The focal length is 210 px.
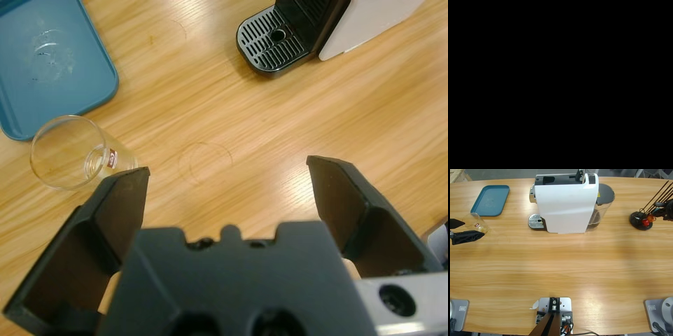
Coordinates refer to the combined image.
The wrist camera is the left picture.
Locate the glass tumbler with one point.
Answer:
(71, 151)

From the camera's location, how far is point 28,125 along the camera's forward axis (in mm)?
280

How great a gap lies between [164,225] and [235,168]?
0.119 m

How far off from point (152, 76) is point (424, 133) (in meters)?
0.395

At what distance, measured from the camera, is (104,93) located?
287 millimetres

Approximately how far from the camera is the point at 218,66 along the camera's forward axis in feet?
0.974

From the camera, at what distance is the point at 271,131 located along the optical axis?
28.8 cm

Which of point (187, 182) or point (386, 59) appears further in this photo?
point (386, 59)

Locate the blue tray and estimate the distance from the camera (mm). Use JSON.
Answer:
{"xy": [42, 78], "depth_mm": 288}

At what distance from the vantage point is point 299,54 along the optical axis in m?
0.275

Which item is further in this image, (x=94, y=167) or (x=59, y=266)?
(x=94, y=167)

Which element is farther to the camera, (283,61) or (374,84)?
(374,84)

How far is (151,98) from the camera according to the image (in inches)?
11.42

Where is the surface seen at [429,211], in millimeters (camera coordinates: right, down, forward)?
(275, 40, 279)

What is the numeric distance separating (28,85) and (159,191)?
244 mm

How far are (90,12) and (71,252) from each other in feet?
1.298

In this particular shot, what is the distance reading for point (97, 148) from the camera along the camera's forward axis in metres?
0.282

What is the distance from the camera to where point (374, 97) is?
0.971 feet

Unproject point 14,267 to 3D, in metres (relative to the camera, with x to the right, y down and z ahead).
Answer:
(-0.279, 0.111, 0.260)
